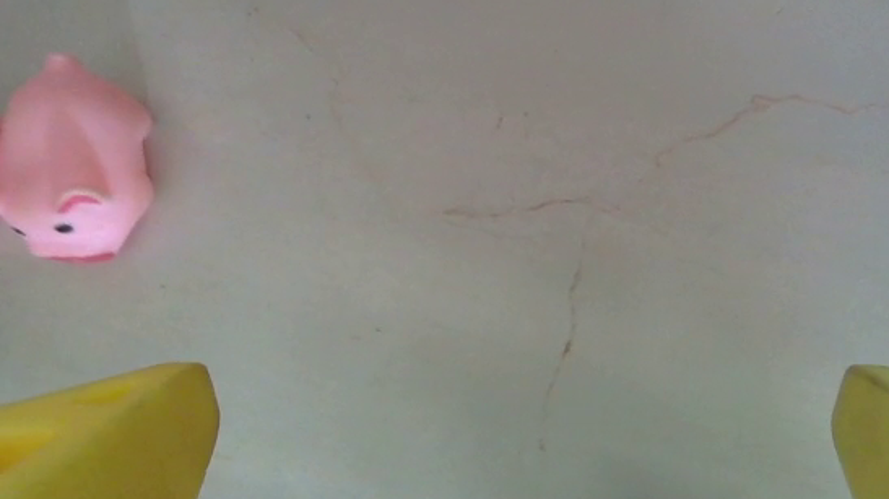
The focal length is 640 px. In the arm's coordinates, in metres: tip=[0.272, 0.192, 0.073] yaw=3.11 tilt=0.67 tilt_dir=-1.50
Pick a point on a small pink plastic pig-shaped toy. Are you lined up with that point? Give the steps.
Small pink plastic pig-shaped toy: at (77, 192)
Where the gripper would land if lowered vertically: (544, 360)
Offset right in the picture ≈ -0.105 m
Offset up in the picture ≈ 0.037 m
Picture right, in the arm's axes = (cos(yaw), sin(yaw)) = (cos(3.11), sin(3.11)) = (-1.000, 0.032)
Picture up, in the arm's axes = (-sin(yaw), cos(yaw)) = (-0.032, -1.000)
Move = offset right * picture right + offset up * picture up = -0.105 * (-1.000, 0.032) + 0.037 * (-0.032, -1.000) = (0.104, -0.040) m
New position = tip + move = (0.272, 0.192) + (0.104, -0.040) = (0.376, 0.152) m
Distance to move = sqrt(0.104^2 + (-0.040)^2) = 0.111 m
Lined up (within 0.02 m)? 0.111 >= 0.02, so no
